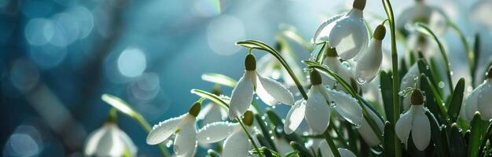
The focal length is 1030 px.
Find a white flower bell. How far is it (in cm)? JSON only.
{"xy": [321, 107], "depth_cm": 41.8}
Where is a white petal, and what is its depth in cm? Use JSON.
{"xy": [349, 35], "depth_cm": 41.4}
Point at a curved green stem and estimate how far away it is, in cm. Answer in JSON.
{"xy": [441, 49], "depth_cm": 51.3}
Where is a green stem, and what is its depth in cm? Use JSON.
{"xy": [278, 57], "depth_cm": 42.2}
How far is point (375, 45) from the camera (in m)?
0.426
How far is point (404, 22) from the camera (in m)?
0.642
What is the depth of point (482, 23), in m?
0.666
